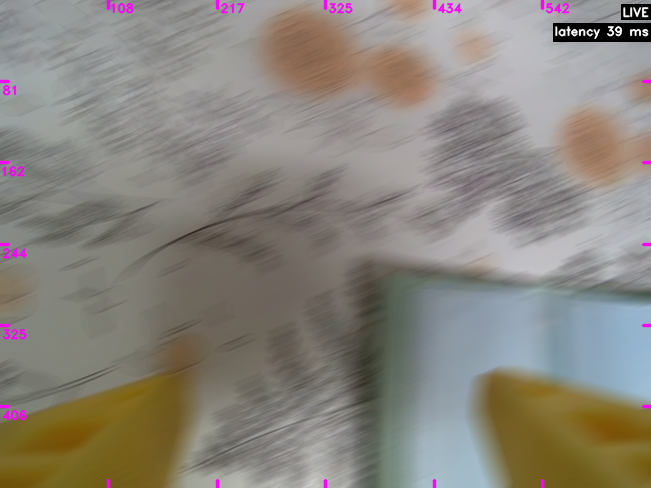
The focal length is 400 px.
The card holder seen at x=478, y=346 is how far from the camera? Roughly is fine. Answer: 0.16 m.
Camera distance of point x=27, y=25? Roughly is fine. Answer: 0.14 m.
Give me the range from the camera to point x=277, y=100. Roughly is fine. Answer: 0.16 m.
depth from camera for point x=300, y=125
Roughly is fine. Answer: 0.16 m.
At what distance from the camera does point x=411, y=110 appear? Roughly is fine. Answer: 0.17 m.
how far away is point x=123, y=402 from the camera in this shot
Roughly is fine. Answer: 0.08 m.
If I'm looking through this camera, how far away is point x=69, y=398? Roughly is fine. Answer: 0.13 m.
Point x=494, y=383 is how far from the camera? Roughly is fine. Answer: 0.09 m.
